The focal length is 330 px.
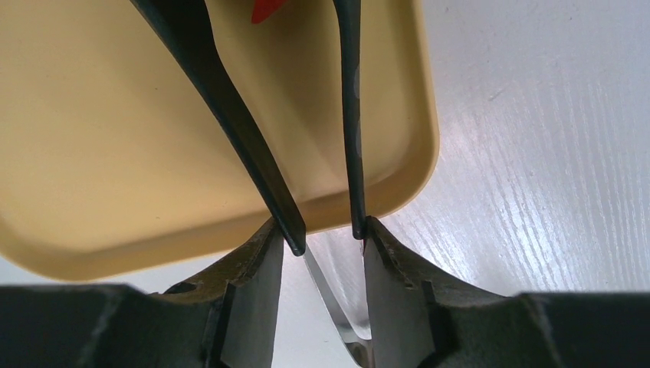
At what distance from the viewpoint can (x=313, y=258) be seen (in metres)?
0.184

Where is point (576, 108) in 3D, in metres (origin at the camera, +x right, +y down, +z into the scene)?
(0.102, -0.031, 0.135)

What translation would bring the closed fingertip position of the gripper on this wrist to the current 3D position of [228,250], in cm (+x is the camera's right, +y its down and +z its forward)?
(-4.7, 1.6, 1.2)

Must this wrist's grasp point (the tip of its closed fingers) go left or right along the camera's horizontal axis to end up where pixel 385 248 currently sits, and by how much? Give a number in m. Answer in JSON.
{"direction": "right", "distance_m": 0.020}

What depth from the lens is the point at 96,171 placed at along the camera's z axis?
15.5 cm

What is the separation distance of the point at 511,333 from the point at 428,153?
0.363 ft

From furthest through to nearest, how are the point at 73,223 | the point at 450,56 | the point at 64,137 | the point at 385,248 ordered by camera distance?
1. the point at 73,223
2. the point at 64,137
3. the point at 450,56
4. the point at 385,248

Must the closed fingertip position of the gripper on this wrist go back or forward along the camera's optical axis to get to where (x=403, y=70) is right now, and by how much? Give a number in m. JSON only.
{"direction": "back", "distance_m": 0.026}

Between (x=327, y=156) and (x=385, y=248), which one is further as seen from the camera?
(x=327, y=156)

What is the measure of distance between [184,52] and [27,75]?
0.285 feet

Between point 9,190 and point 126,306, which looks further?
point 9,190

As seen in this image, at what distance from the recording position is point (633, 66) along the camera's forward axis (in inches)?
4.95

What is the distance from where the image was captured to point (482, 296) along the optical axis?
0.213ft

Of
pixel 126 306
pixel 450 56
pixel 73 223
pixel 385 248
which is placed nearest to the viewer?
pixel 126 306

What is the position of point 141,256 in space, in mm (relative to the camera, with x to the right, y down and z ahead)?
(-98, 38, 173)

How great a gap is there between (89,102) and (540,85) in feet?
0.604

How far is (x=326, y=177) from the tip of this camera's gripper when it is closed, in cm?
2.0

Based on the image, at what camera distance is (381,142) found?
0.142m

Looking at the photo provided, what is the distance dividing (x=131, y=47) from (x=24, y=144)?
0.076m

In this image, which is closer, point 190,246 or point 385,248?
point 385,248

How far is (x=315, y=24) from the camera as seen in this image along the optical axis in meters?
0.118

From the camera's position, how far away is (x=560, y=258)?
0.179 meters

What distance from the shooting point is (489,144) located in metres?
0.143

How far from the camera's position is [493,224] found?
16.7 centimetres

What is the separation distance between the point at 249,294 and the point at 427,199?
110 mm

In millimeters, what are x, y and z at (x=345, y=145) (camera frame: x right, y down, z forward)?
(7, -15, 131)

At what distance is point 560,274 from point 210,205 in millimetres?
196
